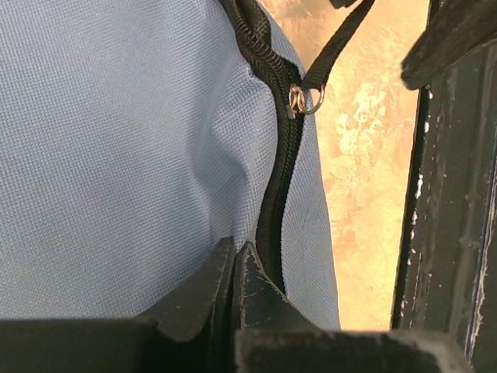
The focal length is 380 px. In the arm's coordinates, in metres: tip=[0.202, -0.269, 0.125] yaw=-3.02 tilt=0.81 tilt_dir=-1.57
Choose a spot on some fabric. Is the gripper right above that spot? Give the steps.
Fabric: pixel (107, 117)
Spot straight below the gripper: (222, 215)
Offset right in the image ≈ -0.047 m
Offset up in the image ≈ 0.050 m
Image right, in the arm's axes = (cos(yaw), sin(yaw)) = (cos(-3.02), sin(-3.02)) = (-0.993, -0.121)
Image up, in the arm's axes = (-sin(yaw), cos(yaw)) = (0.121, -0.993)
Move = offset right × image right + offset up × image up = -0.047 × (-0.993, -0.121) + 0.050 × (0.121, -0.993) = (0.053, -0.044) m
Goal = tip + move = (0.202, -0.269) + (0.053, -0.044) = (0.255, -0.313) m
Length of the move = √(0.053² + (-0.044)²) = 0.069 m
Lined up (within 0.02 m)? 0.069 ≥ 0.02, so no
